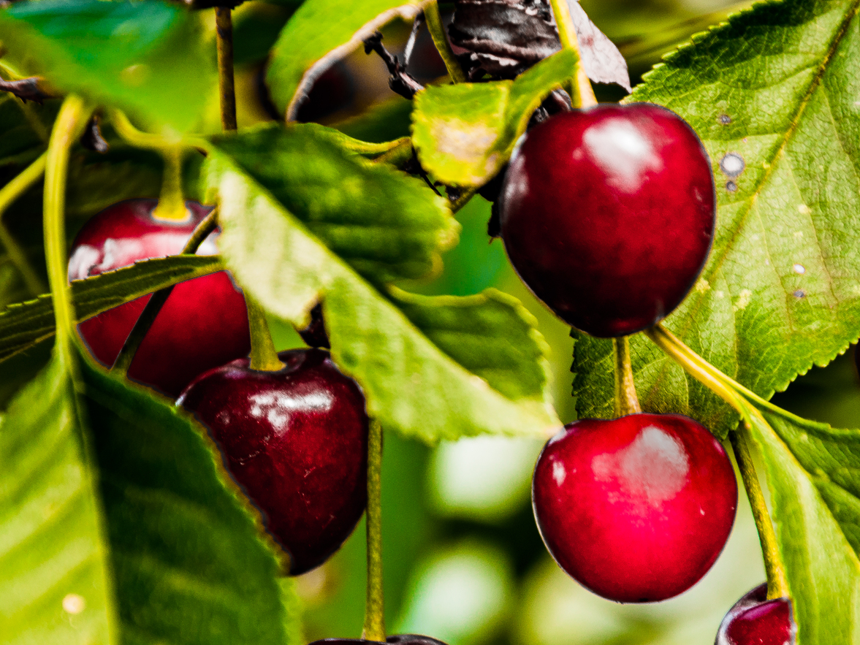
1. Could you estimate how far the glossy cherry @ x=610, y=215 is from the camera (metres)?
0.161
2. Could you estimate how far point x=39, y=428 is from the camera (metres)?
0.163
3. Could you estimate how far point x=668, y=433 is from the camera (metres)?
0.183
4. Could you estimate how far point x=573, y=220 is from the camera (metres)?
0.160
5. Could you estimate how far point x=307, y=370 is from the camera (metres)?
0.194
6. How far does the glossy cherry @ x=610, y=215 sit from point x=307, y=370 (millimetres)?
47
